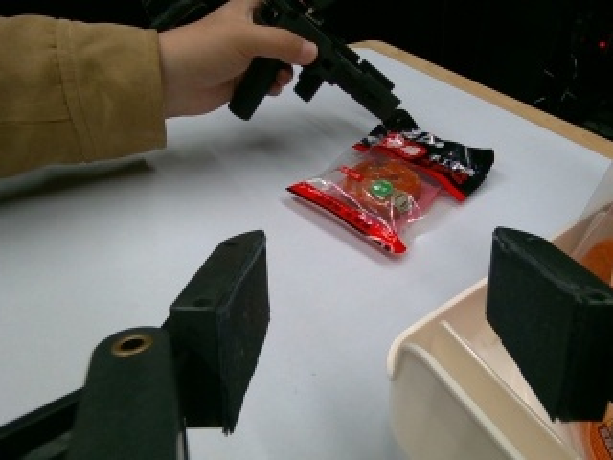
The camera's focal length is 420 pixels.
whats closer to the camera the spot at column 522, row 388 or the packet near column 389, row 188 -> spot at column 522, row 388
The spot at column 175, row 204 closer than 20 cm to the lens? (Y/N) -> N
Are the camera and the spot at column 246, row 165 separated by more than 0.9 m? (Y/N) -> N
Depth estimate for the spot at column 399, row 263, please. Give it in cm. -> 28.5
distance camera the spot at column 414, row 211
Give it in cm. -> 31.3
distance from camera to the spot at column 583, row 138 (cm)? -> 43.6
